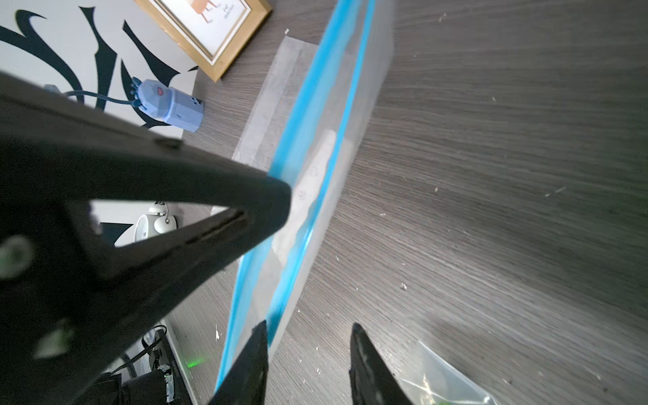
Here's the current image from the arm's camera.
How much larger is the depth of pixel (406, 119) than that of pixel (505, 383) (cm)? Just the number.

5.1

